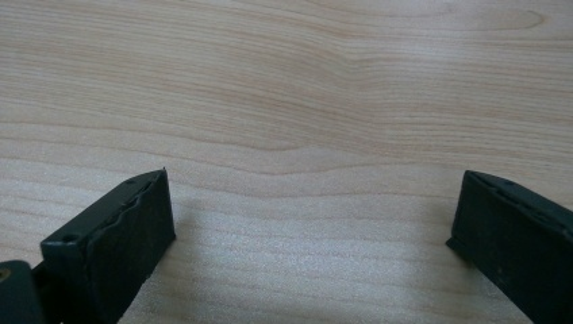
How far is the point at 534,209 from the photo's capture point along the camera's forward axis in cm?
6.5

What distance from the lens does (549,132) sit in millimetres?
114

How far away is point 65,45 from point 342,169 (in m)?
0.140

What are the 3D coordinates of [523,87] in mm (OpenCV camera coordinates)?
(102, -32, 124)

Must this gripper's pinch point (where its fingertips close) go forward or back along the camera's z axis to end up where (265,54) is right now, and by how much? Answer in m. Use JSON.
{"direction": "forward", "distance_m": 0.021}

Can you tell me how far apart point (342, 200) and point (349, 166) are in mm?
14

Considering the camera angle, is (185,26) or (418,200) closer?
(418,200)

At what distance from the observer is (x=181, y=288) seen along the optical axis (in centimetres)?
8.8

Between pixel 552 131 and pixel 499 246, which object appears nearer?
pixel 499 246

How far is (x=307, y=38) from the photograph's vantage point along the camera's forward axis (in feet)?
0.452

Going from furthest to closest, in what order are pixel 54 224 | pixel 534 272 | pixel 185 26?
pixel 185 26, pixel 54 224, pixel 534 272

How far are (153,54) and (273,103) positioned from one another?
6.2 centimetres

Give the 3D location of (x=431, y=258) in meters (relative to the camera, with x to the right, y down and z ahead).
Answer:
(0.046, 0.030, 0.092)

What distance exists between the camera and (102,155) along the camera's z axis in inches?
4.30

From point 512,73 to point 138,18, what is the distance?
0.580 feet

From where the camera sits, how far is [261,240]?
9.5 cm

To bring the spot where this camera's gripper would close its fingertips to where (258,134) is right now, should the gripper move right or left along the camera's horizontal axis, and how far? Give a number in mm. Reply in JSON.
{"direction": "left", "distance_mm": 19}

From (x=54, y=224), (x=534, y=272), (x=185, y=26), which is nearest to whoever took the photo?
(x=534, y=272)

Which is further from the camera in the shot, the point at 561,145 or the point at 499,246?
the point at 561,145

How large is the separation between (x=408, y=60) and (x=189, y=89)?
9.7 cm

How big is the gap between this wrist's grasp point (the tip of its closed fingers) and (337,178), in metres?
0.012

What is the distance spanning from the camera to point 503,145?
11.1cm

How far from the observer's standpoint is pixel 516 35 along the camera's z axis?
0.139 metres

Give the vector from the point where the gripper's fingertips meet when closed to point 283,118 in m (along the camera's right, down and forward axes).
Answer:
(-0.010, -0.026, 0.005)

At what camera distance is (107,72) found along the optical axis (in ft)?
0.422

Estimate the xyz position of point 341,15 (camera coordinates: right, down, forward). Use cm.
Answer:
(2.8, -7.3, 14.5)

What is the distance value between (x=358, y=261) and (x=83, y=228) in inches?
2.92
